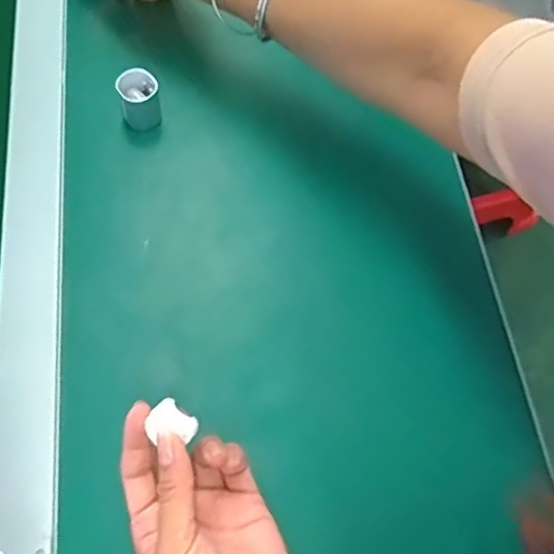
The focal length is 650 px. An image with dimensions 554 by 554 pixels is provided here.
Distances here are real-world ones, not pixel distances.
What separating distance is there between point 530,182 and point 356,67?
13.1cm

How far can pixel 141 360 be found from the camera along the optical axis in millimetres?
424

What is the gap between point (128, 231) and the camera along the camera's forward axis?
17.65 inches

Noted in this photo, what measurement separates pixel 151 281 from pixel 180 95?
6.56 inches

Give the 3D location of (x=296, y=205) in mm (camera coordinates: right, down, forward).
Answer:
(14, -51, 469)

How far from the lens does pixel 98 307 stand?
17.00 inches

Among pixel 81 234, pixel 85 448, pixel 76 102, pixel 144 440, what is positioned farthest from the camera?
pixel 76 102

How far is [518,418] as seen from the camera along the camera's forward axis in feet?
1.38

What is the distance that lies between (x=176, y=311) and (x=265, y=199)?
104mm

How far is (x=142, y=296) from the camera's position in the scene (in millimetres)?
436

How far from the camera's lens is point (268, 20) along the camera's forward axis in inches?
16.06

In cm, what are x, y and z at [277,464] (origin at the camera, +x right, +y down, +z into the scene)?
(0.0, 11.3, 40.3)

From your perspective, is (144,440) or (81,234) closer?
(144,440)

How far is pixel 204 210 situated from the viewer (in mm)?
460

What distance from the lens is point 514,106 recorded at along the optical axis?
282 millimetres

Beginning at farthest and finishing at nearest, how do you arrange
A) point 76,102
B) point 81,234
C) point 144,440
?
1. point 76,102
2. point 81,234
3. point 144,440

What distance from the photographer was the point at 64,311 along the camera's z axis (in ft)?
1.41

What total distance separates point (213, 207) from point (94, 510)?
0.21 m

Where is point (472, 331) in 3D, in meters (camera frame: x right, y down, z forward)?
(0.130, 0.036, 0.447)

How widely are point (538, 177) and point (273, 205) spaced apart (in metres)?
0.22

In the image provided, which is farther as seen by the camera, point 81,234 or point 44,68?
point 44,68

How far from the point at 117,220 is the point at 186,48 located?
179 millimetres

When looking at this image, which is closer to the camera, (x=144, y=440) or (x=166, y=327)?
(x=144, y=440)
